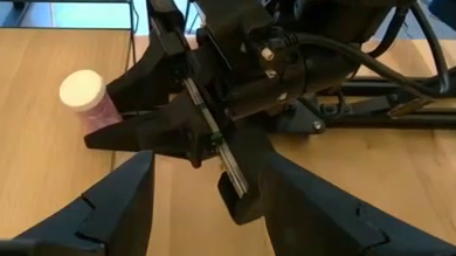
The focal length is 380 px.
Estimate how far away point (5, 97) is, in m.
0.305
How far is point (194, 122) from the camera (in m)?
0.242
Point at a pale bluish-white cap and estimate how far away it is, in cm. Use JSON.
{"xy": [82, 87], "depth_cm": 22.9}
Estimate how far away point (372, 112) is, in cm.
45.9
